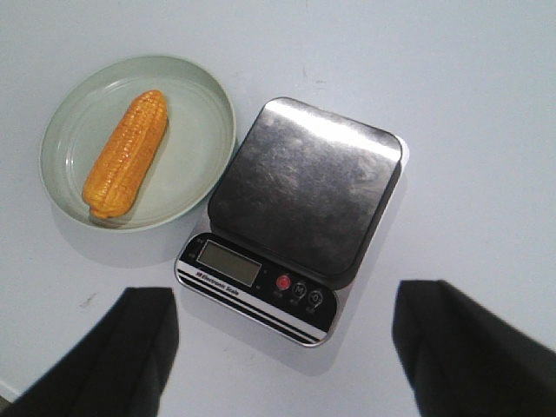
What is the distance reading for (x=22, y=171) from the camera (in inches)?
17.87

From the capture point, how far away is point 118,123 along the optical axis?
1.347 ft

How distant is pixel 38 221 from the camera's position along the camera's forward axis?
1.408ft

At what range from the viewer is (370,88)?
1.457 ft

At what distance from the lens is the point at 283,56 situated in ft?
1.547

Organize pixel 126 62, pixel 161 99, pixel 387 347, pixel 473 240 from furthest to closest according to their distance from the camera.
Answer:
pixel 126 62 → pixel 161 99 → pixel 473 240 → pixel 387 347

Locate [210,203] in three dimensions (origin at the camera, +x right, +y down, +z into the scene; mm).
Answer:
(-56, 5, 372)

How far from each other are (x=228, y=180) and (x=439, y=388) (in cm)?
30.8

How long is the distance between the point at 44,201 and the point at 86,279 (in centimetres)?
9.9

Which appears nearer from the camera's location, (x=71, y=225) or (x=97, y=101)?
(x=71, y=225)

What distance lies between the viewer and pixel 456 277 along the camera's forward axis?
0.363 meters

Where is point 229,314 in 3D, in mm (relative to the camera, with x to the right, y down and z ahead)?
(-40, 101, 373)

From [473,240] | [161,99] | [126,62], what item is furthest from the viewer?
[126,62]

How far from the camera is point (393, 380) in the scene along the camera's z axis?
33.8 cm

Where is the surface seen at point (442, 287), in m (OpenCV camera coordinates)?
(0.041, 0.022, 0.104)

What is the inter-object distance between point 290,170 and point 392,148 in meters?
0.090

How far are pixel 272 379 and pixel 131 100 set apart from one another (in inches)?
12.41

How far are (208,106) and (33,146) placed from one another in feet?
0.642

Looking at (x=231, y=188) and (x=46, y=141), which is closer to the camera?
(x=231, y=188)

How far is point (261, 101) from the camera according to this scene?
17.80 inches

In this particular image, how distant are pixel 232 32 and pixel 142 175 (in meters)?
0.203

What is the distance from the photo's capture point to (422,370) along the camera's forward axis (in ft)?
0.302
